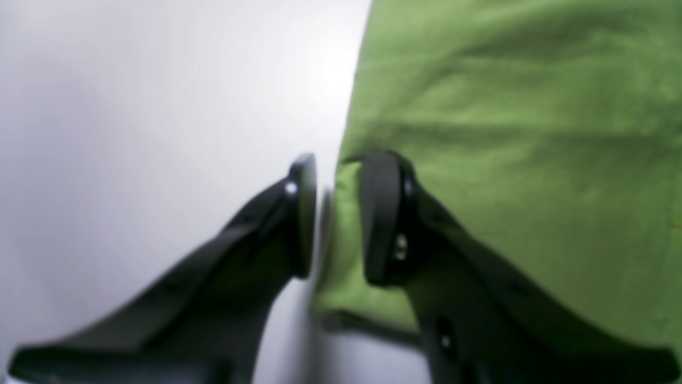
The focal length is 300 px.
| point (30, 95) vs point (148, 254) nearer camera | point (148, 254) |
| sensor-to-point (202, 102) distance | 12.1 centimetres |
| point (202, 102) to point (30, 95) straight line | 10.0 centimetres |
